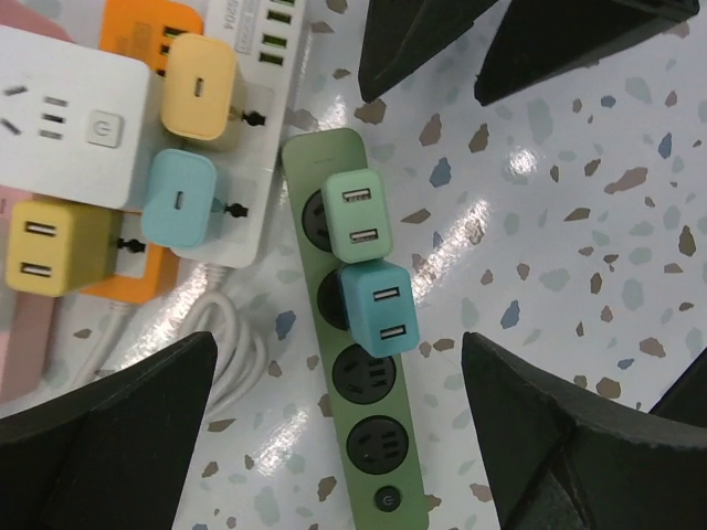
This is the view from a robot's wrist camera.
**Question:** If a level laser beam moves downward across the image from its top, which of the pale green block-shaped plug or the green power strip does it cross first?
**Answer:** the pale green block-shaped plug

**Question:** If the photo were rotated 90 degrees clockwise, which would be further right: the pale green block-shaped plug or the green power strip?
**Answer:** the pale green block-shaped plug

